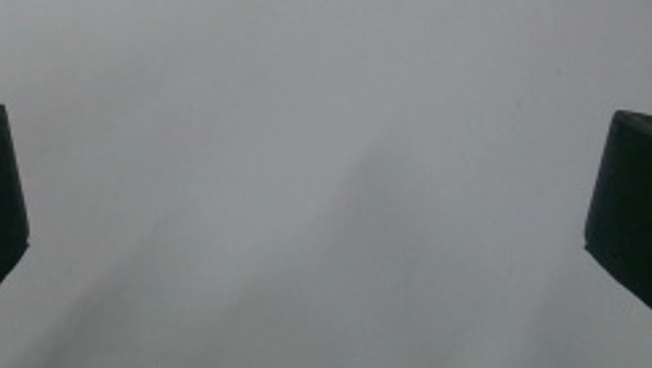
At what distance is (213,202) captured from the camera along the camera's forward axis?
13.7 centimetres

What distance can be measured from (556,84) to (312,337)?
0.11 metres

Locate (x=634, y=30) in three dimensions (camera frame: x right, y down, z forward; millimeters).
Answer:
(104, -52, 205)

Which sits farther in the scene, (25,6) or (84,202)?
(25,6)

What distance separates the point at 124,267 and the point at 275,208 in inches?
1.47

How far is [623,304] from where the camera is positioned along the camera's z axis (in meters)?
0.15

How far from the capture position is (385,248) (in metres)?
0.14

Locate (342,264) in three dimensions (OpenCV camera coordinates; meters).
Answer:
(0.003, 0.018, 0.137)

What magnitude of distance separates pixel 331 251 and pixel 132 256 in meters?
0.04

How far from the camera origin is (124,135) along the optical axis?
0.14m

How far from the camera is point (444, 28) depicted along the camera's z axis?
0.609 ft

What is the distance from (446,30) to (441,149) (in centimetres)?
4.6

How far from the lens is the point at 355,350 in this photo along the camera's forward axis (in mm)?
128

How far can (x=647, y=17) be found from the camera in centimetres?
21.0

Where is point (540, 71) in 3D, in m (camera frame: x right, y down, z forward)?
(0.066, -0.035, 0.185)

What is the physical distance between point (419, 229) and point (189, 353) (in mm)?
62

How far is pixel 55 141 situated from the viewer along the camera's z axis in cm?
13.6

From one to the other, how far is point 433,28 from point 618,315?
0.311 ft

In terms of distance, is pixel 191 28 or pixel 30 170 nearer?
pixel 30 170

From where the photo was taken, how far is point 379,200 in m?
0.15

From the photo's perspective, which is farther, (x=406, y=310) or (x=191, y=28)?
(x=191, y=28)
